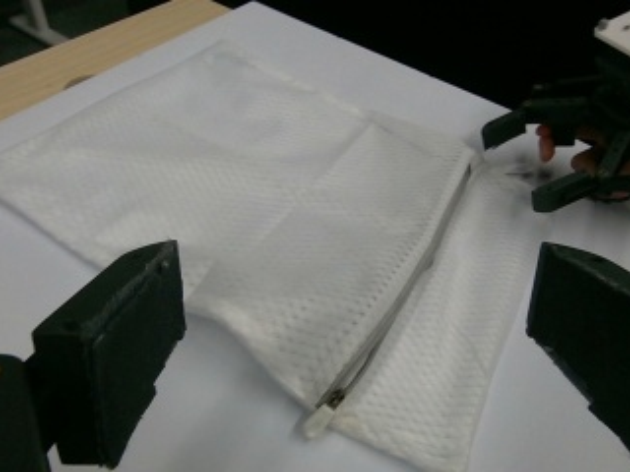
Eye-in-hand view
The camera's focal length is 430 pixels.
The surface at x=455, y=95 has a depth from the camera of 491 mm.
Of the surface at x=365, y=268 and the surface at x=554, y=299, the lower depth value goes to the surface at x=554, y=299.
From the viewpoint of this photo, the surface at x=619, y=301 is 72 mm away.
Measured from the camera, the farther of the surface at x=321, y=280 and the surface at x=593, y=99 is the surface at x=593, y=99.
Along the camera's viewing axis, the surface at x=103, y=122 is 355 mm out.
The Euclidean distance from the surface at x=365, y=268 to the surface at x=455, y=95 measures 314 mm.
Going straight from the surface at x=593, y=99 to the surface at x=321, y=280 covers 269 mm.
